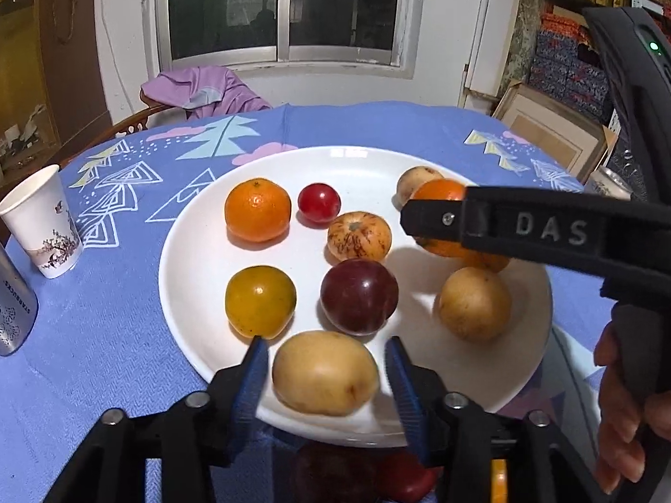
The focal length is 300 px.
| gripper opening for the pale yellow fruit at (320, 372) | 42 millimeters |
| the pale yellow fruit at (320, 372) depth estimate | 100 millimeters |
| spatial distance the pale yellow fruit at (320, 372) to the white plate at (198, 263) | 117 millimeters |
